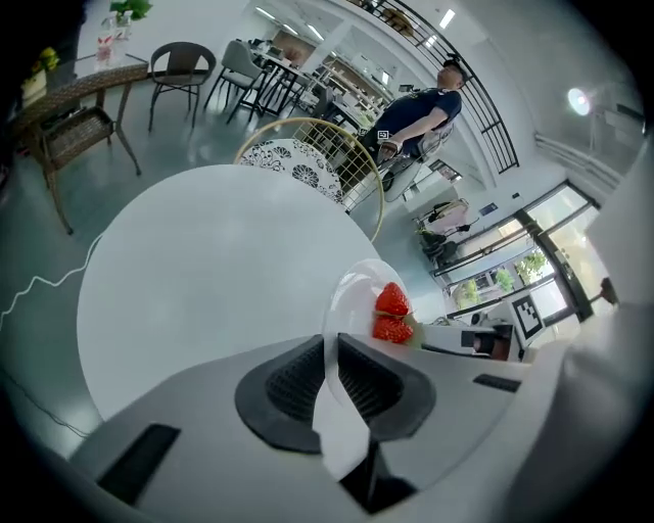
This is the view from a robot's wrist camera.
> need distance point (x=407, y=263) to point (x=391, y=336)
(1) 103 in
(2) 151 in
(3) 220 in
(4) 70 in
(1) 103 in
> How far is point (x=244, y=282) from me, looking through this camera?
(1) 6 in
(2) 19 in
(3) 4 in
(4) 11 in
(1) 6 in
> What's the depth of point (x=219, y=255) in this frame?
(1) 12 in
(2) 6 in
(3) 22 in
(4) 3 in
(2) 6 in
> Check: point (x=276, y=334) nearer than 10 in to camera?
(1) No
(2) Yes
(2) Yes
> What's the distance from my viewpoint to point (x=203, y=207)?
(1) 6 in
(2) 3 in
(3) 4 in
(1) 6 in
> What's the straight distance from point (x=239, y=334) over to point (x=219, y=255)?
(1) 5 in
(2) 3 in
(2) 3 in
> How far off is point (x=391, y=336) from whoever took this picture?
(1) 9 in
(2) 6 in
(2) 6 in
